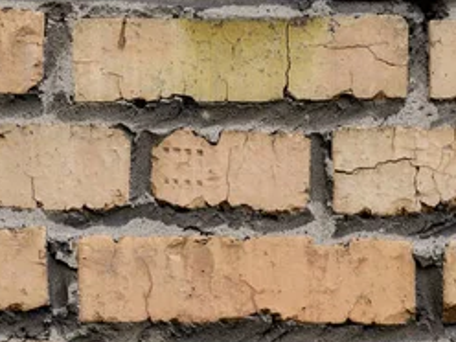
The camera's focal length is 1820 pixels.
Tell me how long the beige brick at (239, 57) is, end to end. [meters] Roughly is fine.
Around 0.25 m long.
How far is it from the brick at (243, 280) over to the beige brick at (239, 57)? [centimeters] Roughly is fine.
That's roughly 17 cm.
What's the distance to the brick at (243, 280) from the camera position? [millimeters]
Approximately 1374 mm.
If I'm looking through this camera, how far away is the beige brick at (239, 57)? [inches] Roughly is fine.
About 54 in from the camera.
